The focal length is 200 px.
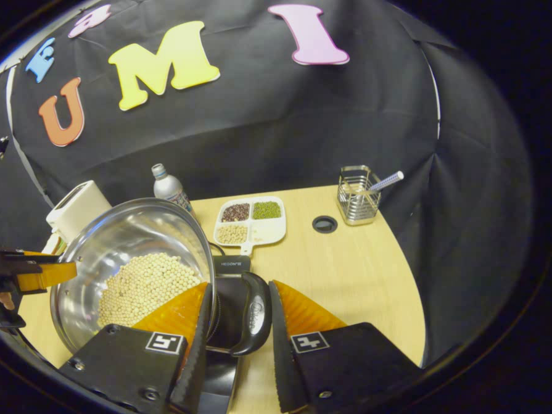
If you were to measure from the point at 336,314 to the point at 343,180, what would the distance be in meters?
0.280

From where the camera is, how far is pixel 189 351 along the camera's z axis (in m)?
0.058

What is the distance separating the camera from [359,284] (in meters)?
0.288

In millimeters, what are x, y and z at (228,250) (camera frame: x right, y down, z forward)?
(-93, 100, 381)

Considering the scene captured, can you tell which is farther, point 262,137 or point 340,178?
point 262,137

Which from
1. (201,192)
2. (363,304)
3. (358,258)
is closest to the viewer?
(363,304)

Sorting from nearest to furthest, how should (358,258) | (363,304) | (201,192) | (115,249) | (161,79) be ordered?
(115,249), (363,304), (358,258), (161,79), (201,192)

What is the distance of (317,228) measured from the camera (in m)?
0.409

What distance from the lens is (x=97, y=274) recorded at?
0.189 metres

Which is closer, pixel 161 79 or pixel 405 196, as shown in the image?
pixel 161 79

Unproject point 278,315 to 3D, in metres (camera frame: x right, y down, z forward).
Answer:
(0.005, 0.069, 0.098)

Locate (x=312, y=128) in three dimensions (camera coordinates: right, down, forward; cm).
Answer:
(11.5, -25.7, 53.2)

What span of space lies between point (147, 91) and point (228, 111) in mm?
282

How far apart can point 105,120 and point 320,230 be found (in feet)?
2.561

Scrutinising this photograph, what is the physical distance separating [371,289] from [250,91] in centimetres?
58.5

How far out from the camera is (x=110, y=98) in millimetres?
385

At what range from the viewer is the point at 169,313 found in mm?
86

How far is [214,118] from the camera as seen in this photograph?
504 mm

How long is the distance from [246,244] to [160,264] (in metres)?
0.190

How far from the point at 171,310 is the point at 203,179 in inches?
23.73

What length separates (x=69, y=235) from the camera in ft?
1.109

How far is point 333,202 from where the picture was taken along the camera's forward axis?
47.9cm

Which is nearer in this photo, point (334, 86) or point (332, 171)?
point (334, 86)
